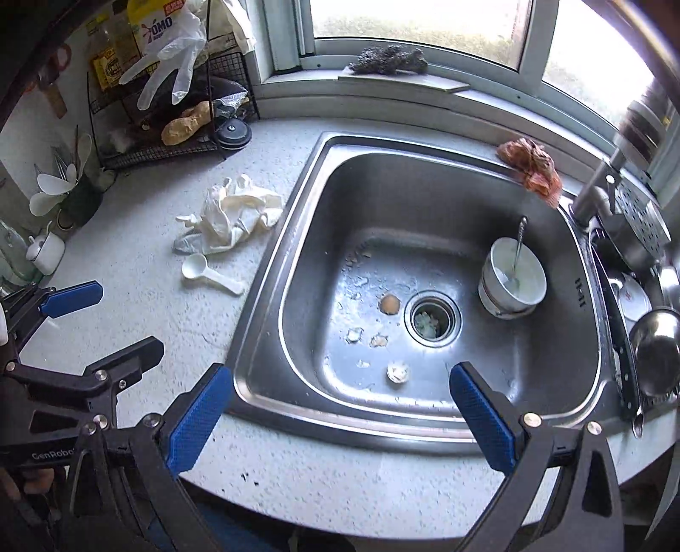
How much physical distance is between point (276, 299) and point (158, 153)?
39.7cm

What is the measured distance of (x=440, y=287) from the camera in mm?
451

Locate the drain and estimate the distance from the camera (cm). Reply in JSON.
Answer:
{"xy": [432, 321], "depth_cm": 43.6}

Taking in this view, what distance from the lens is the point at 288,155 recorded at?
13.41 inches

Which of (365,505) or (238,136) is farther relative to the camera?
(238,136)

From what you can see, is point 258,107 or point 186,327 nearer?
point 186,327

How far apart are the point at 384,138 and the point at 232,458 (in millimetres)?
445

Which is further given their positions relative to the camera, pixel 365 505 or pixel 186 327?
pixel 186 327

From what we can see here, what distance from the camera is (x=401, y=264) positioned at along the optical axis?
1.548ft

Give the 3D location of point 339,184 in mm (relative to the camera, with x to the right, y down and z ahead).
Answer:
(-4, -157, 356)

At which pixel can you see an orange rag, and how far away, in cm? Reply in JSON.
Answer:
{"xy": [531, 168], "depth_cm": 29.9}

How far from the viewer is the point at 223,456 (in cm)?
16.6

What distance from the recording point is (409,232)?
0.479 meters

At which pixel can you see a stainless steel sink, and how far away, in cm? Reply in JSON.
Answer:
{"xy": [298, 238], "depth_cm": 27.2}

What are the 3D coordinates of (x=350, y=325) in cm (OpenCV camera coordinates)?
(1.3, 5.7, 42.3)

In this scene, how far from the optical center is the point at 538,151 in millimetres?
274

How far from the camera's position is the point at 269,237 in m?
0.268

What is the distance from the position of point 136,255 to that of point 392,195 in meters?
0.410

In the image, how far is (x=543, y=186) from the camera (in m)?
0.288

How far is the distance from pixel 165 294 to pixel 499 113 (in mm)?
570
